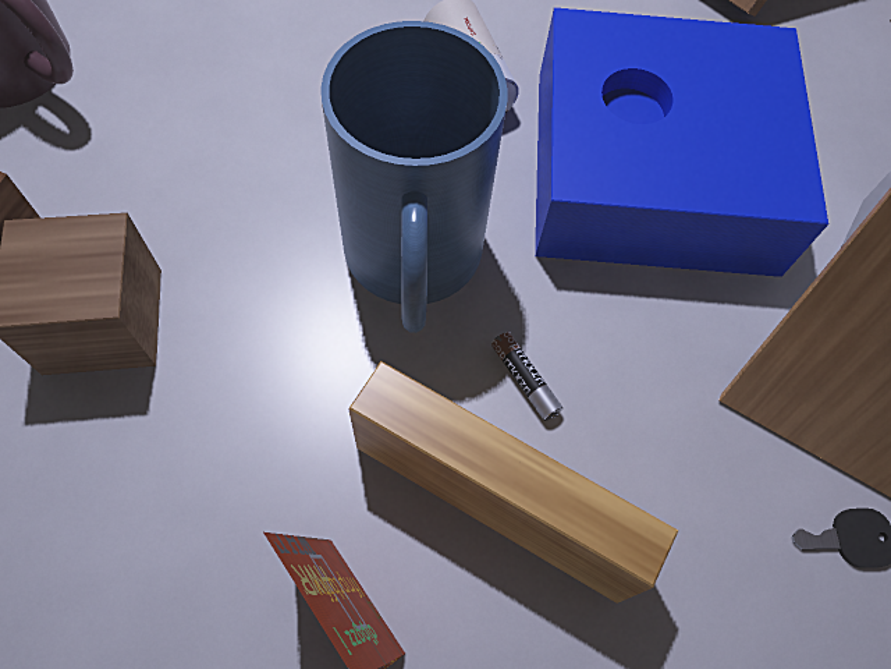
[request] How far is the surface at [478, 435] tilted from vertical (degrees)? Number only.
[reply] 90
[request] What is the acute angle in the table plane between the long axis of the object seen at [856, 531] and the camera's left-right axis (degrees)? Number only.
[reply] 2
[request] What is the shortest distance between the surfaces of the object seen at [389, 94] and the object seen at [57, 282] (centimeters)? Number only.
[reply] 8.9
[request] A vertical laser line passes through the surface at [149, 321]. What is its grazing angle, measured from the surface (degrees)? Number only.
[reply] 0
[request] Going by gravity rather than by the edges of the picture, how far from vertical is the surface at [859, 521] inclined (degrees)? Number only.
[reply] 90
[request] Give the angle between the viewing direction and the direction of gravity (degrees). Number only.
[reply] 25
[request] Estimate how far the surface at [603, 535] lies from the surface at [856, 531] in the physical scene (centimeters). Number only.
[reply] 13.4
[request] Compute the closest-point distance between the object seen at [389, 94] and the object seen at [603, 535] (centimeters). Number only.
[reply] 1.9
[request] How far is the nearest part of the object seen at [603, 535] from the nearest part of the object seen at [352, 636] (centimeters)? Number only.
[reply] 3.9
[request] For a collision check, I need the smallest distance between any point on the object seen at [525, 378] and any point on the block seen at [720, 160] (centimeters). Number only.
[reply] 4.8
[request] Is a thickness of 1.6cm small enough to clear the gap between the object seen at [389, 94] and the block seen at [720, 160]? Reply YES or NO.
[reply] YES.
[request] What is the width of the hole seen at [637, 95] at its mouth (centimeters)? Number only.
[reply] 3.5
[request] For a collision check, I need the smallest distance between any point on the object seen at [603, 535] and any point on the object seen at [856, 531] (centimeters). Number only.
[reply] 6.7
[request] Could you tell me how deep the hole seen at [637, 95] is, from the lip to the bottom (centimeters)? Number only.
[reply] 1.4
